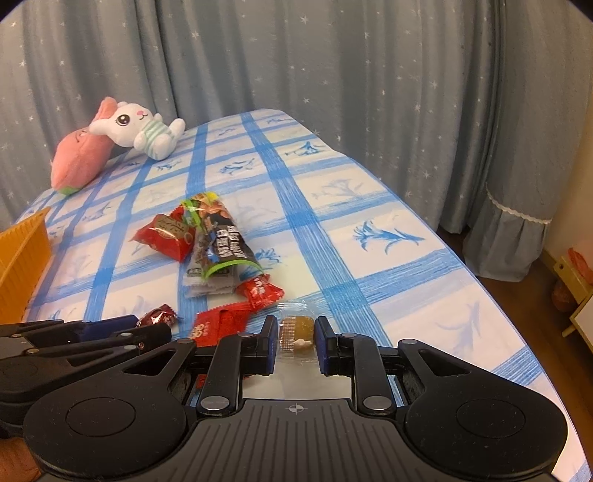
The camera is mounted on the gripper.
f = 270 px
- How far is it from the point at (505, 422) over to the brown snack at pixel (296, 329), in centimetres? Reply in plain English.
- A straight line from the point at (505, 422) to the brown snack at pixel (296, 329) would be 12.0 centimetres long.
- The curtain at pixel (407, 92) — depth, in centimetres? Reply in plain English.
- The curtain at pixel (407, 92) has a depth from the camera of 81.3 centimetres.
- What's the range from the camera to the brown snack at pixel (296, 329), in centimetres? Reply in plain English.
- Along the camera's viewing axis, the brown snack at pixel (296, 329) is 15.1 centimetres out.
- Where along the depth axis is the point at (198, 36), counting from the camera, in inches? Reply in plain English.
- The point at (198, 36) sits 19.7 inches from the camera.
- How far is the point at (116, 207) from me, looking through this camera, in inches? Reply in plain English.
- The point at (116, 207) appears at a camera distance of 14.4 inches.
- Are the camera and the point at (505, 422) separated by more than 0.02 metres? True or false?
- true
